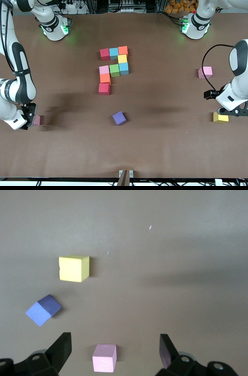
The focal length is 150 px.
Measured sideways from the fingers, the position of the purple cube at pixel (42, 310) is 22.8cm to the left.
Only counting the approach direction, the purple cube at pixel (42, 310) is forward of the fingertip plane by 26.4cm.
